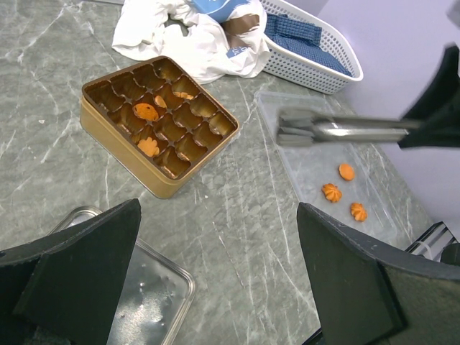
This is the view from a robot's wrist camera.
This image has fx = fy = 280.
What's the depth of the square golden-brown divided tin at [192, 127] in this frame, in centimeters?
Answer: Approx. 45.8 cm
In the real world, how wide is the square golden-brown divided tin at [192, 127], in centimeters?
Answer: Approx. 18.4 cm
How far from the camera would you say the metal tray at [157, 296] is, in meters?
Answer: Approx. 0.347 m
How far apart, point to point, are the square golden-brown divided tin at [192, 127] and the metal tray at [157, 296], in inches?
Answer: Approx. 10.0 in
